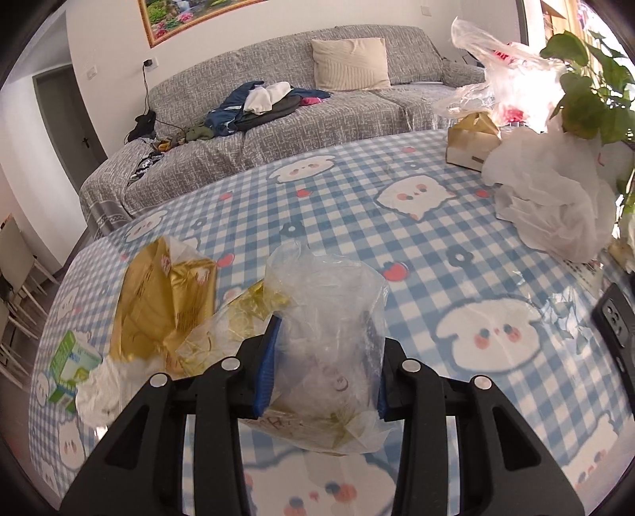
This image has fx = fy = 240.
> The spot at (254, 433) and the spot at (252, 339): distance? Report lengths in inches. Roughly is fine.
About 4 in
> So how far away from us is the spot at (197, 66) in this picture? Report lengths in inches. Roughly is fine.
About 40 in
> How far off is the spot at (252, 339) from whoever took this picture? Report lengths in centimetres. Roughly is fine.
About 9 cm
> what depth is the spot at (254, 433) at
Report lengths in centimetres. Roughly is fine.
About 14 cm
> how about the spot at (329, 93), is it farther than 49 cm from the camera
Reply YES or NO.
YES
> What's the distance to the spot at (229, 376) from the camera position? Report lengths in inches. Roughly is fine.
About 3 in
